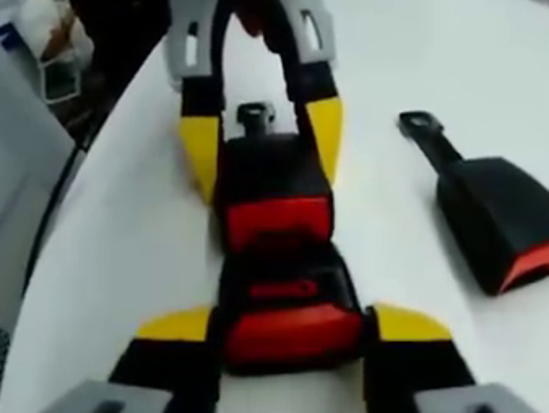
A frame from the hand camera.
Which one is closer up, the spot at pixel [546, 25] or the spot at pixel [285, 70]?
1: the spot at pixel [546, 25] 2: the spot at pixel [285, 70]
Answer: 2
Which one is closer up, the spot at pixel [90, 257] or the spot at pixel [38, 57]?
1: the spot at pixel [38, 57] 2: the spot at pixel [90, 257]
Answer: 2
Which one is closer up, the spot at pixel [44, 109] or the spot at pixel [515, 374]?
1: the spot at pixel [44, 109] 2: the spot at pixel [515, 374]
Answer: 2
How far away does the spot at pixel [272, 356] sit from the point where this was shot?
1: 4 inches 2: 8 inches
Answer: 1
